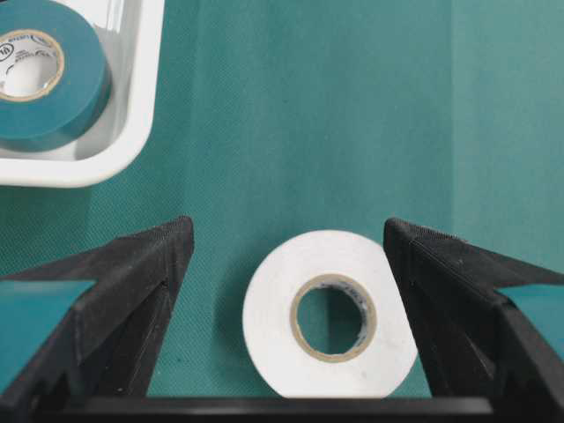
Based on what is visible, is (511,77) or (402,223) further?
(511,77)

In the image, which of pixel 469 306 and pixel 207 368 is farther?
pixel 207 368

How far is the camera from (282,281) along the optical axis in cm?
23.9

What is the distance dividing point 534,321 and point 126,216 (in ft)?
0.676

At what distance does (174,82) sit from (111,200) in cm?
6.8

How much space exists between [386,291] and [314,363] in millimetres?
44

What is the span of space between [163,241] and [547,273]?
87 millimetres

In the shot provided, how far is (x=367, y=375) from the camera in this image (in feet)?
0.757

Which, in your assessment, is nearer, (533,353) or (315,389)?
(533,353)

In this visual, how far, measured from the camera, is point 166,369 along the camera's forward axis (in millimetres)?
244

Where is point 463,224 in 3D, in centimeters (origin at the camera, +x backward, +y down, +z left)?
(-27.1, 0.8, -9.3)

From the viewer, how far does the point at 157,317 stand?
140mm

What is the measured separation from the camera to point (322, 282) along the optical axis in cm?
24.2

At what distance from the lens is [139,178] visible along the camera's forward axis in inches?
10.50

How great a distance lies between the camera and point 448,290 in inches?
4.33

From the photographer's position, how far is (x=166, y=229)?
5.91 inches

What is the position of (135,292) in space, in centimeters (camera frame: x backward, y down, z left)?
(-12.5, 1.9, 3.0)
